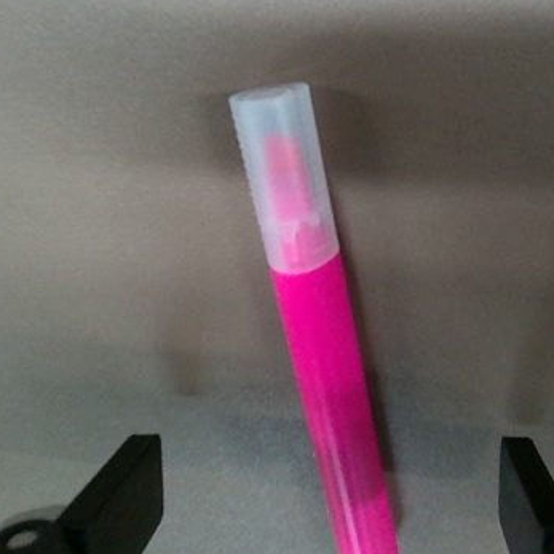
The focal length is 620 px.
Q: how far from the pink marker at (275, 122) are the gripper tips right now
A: 9.4 cm
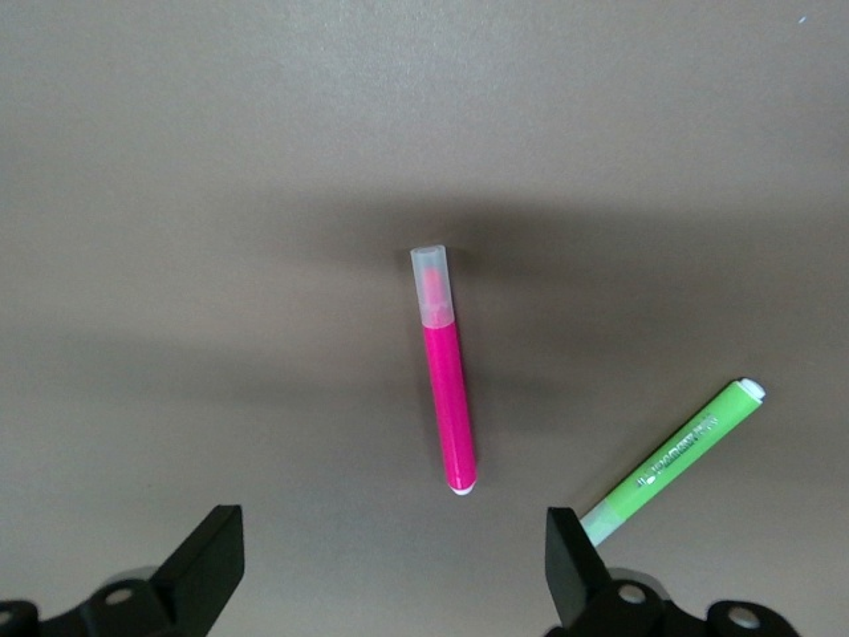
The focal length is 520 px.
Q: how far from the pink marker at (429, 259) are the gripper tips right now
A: 11.2 cm
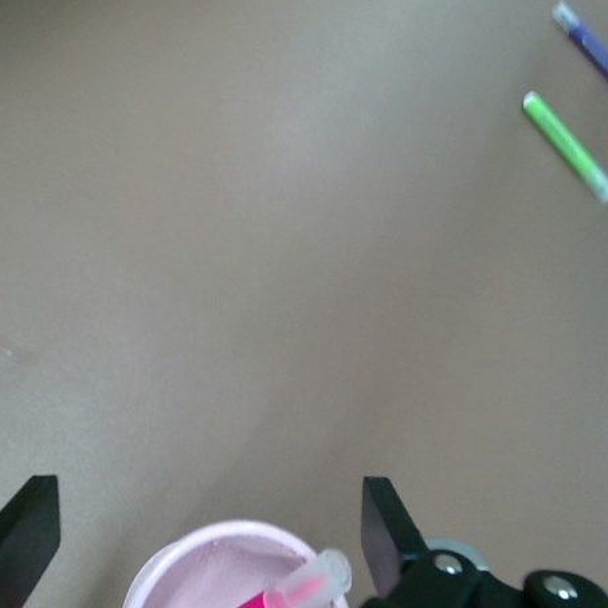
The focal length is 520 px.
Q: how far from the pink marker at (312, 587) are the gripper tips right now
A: 7.5 cm
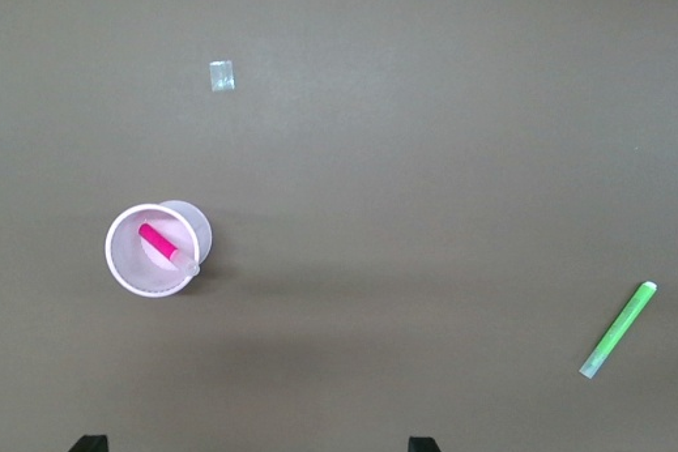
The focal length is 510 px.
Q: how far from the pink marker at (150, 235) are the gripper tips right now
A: 42.0 cm
